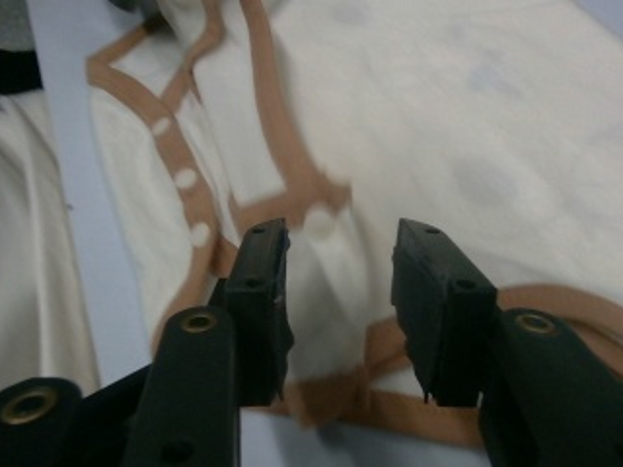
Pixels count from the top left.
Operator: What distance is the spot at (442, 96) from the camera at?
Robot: 17.9 cm
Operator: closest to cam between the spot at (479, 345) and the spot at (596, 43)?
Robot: the spot at (479, 345)
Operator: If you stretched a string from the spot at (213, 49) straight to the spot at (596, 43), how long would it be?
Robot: 17.1 cm
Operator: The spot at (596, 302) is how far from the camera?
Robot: 13.2 cm
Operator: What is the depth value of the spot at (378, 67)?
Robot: 19.0 cm
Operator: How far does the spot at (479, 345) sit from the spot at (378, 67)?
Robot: 15.0 cm
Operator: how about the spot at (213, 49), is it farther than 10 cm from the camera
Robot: yes
